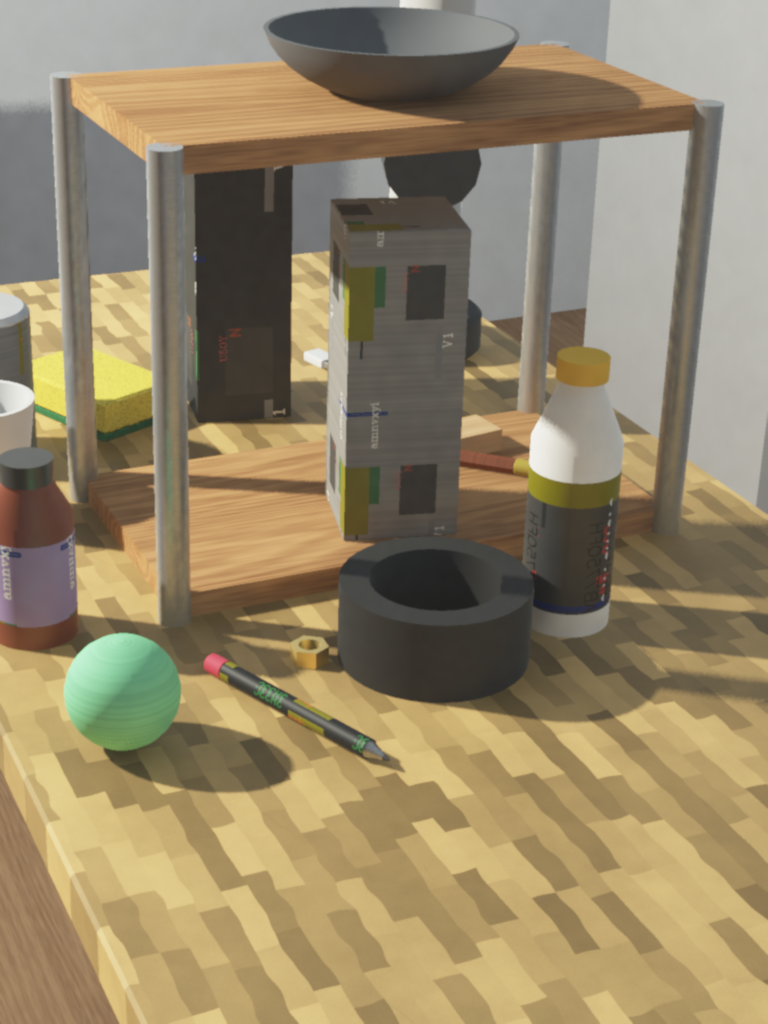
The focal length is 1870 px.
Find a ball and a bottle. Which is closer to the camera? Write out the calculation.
Ball: pixel (122, 692), depth ≈ 93.5 cm
Bottle: pixel (574, 498), depth ≈ 105.6 cm
Comparison: 93.5 < 105.6
Closer: ball
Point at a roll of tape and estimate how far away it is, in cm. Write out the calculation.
Pixel: (429, 639)
Endpoints: (338, 615), (531, 623)
Size in pixels = √((531 − 338)² + (623 − 615)²) = 193 px
True size ≈ 10.7 cm
Distance = focal length × true size / size in pixels = 1870 × 10.7 / 193 = 103.7 cm
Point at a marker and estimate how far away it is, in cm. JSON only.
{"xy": [294, 708], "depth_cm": 99.5}
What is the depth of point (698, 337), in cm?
116.9
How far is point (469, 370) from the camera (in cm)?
148.8
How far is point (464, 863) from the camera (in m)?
0.89
